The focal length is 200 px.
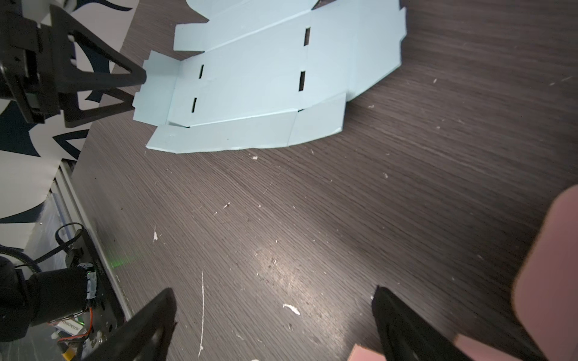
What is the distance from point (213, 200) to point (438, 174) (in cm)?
20.5

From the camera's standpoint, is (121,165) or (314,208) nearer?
(314,208)

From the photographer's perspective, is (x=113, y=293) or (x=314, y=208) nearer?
(x=314, y=208)

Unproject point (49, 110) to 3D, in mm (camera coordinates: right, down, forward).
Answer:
(-217, -66, 194)

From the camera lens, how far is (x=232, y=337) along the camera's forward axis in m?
0.195

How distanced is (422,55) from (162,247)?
1.066 ft

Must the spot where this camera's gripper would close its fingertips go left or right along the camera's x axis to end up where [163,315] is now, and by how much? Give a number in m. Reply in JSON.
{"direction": "left", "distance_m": 0.043}

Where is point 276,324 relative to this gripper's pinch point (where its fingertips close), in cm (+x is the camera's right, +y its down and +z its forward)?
(0.2, 6.5, 8.1)

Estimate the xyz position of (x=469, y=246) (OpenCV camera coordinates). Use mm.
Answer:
(119, 36, 123)

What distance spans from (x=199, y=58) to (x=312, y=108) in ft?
0.622

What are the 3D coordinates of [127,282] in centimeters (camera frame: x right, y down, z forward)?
(-21.2, 13.4, 29.0)

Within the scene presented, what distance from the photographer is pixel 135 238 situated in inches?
11.53

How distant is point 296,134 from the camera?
0.168 meters

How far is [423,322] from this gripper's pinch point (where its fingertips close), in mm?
58

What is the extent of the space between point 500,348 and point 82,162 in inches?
24.39

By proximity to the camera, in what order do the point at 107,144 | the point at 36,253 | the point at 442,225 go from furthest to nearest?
the point at 36,253, the point at 107,144, the point at 442,225

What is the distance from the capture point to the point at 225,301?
0.204 metres

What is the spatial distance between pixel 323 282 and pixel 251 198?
97mm

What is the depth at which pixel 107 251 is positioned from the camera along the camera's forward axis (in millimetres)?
328

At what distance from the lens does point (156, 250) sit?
0.874 feet

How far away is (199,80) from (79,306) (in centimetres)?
34.9

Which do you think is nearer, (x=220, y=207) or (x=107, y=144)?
(x=220, y=207)

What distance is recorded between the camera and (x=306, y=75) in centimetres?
18.7

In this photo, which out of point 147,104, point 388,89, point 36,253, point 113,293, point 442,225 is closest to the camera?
point 442,225

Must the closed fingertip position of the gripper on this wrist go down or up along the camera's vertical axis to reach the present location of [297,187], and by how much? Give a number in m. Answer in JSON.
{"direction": "up", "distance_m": 0.046}

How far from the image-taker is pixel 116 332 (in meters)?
0.066

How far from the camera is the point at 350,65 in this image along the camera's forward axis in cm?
16.7
